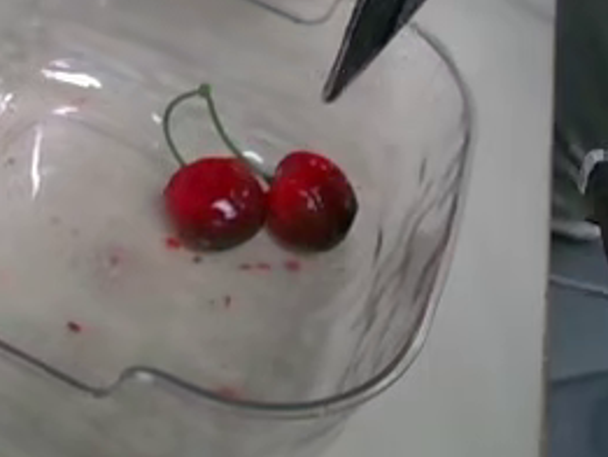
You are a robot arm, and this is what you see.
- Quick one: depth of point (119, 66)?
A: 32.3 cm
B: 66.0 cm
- A
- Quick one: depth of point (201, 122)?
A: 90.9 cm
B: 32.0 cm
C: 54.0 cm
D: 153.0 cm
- B
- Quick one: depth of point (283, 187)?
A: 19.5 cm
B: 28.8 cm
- B
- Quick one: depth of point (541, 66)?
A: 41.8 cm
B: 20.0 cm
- A
